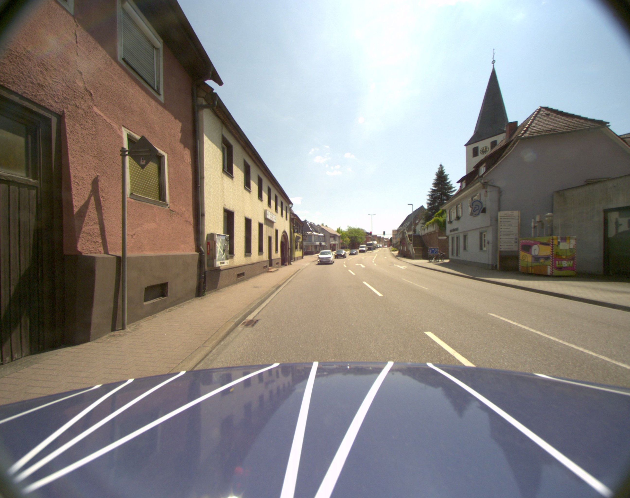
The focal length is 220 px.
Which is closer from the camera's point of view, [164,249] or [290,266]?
[164,249]

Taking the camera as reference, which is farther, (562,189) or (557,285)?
(562,189)

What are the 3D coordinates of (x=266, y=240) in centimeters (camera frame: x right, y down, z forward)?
(-306, -64, 1350)

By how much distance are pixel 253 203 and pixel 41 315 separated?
28.7ft

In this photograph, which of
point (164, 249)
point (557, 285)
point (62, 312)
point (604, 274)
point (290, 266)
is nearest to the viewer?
point (62, 312)

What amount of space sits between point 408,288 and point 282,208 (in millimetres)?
13432

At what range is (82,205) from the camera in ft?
10.9

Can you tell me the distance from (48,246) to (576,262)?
19.0 meters

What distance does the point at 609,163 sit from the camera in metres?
11.8

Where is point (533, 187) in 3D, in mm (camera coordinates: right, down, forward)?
(12616, -3718, 12827)

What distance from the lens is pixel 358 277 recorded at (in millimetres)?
12184

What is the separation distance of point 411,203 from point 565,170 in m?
20.3

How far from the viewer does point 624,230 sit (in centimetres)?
979

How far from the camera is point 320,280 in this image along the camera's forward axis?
1157cm

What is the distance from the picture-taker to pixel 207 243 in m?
6.55

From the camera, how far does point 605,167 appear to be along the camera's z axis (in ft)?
38.8

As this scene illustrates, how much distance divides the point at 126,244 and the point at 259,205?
8.47m

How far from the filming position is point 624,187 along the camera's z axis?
9622 mm

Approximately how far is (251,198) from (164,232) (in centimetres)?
615

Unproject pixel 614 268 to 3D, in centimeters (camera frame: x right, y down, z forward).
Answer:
(1502, 84, 1114)

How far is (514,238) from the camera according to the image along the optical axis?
42.2 ft

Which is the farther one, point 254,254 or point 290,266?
point 290,266

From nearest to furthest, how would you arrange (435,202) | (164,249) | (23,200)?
(23,200) < (164,249) < (435,202)
